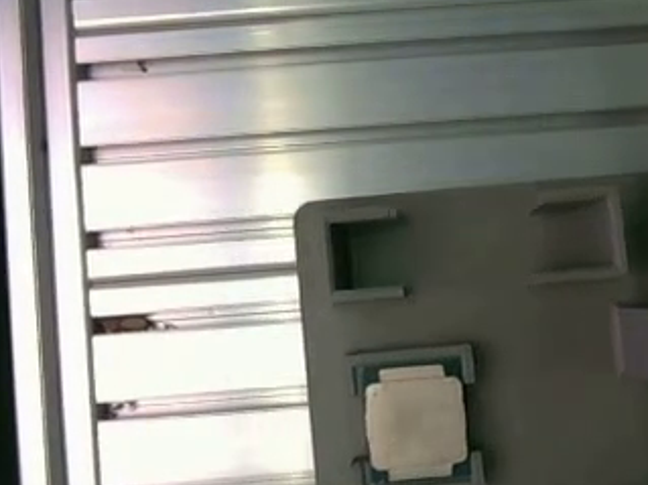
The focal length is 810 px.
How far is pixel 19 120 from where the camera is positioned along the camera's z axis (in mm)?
393

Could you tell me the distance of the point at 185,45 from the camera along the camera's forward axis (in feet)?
1.275

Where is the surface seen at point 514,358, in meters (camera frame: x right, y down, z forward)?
(0.087, 0.053, 0.359)

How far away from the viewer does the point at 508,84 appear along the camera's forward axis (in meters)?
0.372

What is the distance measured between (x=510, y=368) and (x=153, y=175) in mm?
188

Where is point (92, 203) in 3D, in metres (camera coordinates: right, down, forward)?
(-0.106, -0.018, 0.388)

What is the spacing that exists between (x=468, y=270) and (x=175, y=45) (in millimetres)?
173

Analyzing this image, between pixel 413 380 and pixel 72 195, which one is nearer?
pixel 413 380

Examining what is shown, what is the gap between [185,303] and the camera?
0.383m

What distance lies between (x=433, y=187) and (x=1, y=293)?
102.2cm

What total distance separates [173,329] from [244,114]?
0.105 meters

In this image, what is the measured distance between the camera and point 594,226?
1.134 ft

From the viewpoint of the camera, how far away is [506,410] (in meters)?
0.358

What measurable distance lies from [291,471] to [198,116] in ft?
0.560

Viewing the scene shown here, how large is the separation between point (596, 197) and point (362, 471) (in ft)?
0.512

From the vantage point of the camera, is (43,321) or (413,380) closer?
(413,380)

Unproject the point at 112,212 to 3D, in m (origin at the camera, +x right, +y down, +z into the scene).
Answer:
(-0.097, -0.014, 0.387)

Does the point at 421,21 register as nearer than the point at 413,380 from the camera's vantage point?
No

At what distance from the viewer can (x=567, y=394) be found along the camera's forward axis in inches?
14.03

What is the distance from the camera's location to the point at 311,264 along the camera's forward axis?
1.216 ft

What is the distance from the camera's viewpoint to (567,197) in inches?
12.86
